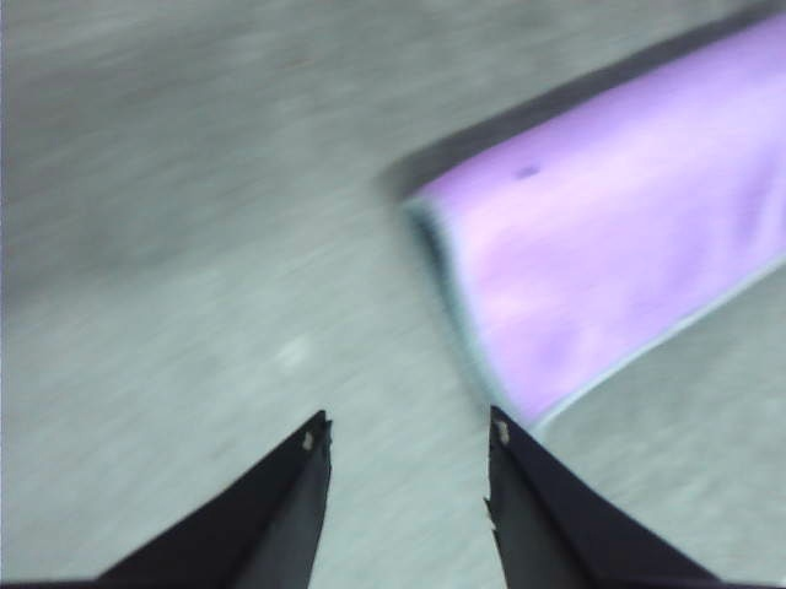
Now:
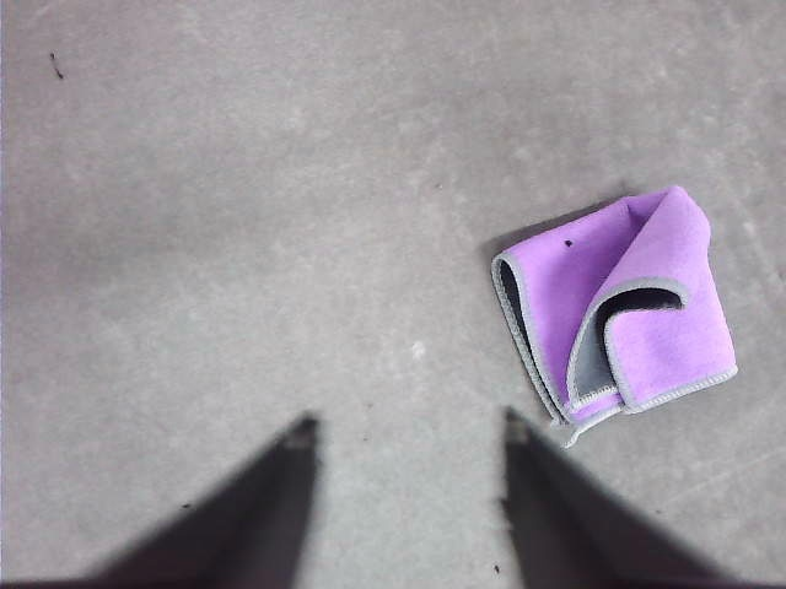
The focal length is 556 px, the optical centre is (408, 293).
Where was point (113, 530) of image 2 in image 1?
out of view
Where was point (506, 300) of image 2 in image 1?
[427, 260]
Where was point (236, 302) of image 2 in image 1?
out of view
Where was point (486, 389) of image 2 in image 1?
[401, 395]
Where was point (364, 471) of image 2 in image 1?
hidden
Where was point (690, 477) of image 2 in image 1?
[650, 449]
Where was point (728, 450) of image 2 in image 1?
[693, 409]
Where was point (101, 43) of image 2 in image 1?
out of view
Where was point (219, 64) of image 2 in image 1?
out of view
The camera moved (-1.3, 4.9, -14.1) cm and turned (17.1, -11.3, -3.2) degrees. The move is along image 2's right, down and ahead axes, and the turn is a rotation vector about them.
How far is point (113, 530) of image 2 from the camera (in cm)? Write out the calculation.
Match in image 1: out of view, so can't triangulate
Depth by eye ~ 29.5 cm
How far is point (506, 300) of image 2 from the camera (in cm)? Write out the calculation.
Match in image 1: (427, 260)
Lens distortion: small
Corrected for the turn = (427, 260) rotated by (-17.1, 11.3, 3.2) degrees = (539, 435)
Disparity in y = 435 - 300 = 135 px
Pixels from centre = 435 - 293 = 142 px
Depth = (focal length * move down - pixels from centre * move ahead) / disparity = (556 * 4.9 - 142 * (-14.1)) / 135 = (2724.4 - (-2002.2)) / 135 = 4726.6 / 135 = 35.0 cm
